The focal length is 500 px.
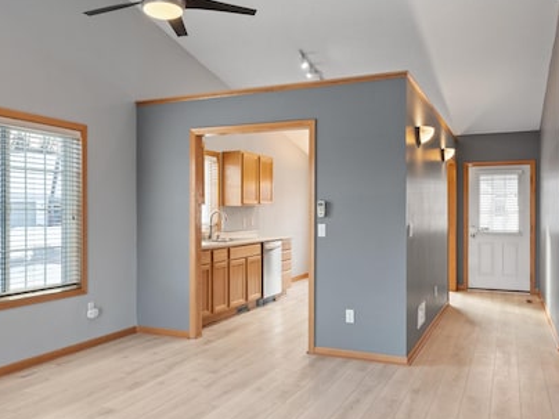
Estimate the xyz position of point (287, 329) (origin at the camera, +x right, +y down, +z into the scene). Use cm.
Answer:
(8, 129, 533)

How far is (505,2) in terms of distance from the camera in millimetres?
4444

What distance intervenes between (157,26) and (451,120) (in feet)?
14.5

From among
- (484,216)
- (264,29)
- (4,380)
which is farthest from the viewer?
(484,216)

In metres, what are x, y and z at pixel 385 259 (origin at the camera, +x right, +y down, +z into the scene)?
(0.88, 0.42, 4.15)

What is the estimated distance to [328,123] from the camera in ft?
14.3

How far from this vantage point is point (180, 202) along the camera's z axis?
500 cm

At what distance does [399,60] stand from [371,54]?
1.05 ft

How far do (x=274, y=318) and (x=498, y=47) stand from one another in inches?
151

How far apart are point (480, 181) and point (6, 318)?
6.87 meters

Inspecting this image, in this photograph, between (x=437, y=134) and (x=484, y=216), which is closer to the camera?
(x=437, y=134)

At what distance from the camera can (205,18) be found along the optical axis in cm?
564

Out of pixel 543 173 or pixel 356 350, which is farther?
pixel 543 173

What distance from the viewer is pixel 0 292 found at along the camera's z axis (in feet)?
12.9

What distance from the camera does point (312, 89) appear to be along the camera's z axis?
14.6 ft

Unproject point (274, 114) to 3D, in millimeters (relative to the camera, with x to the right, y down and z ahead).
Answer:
(-45, -867, 4565)

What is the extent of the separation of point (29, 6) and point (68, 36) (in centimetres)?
41

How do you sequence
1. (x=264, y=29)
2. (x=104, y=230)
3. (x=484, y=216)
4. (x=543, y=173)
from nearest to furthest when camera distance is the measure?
(x=104, y=230)
(x=264, y=29)
(x=543, y=173)
(x=484, y=216)

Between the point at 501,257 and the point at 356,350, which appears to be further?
the point at 501,257

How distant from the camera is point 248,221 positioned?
7.96m

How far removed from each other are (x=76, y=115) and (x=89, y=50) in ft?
2.17

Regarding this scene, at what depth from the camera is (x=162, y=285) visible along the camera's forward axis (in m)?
5.08

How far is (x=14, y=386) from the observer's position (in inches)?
142
